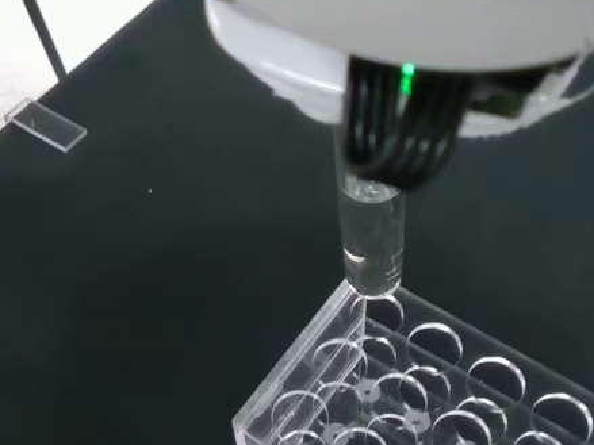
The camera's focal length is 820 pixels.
[INFO] measured depth of the surface at <222, 160> (millimetres): 441
[INFO] depth to the surface at <502, 183> (millimetres): 428
[INFO] depth to the surface at <30, 240> (millimetres): 411
